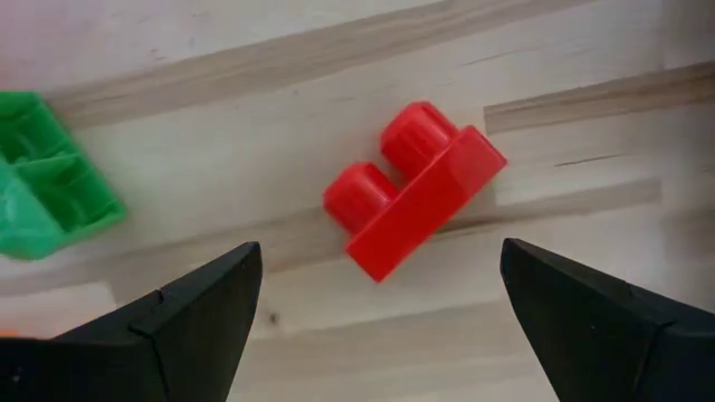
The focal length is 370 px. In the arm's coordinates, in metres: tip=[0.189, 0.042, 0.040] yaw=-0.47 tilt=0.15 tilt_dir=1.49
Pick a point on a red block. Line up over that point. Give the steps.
Red block: at (445, 158)
Spot straight below the gripper: (389, 236)
Offset right in the picture ≈ 0.018 m
Offset up in the picture ≈ 0.028 m
Picture right, in the arm's axes = (cos(yaw), sin(yaw)) = (cos(-0.47), sin(-0.47)) = (0.892, -0.453)
Picture up, in the arm's axes = (-sin(yaw), cos(yaw)) = (0.453, 0.892)
Move = offset right * picture right + offset up * picture up = 0.018 * (0.892, -0.453) + 0.028 * (0.453, 0.892) = (0.029, 0.017) m
Target = tip + move = (0.189, 0.042) + (0.029, 0.017) = (0.218, 0.059) m
Distance to move = sqrt(0.029^2 + 0.017^2) = 0.034 m
Lined up before moving (within 0.02 m)? 0.034 >= 0.02, so no
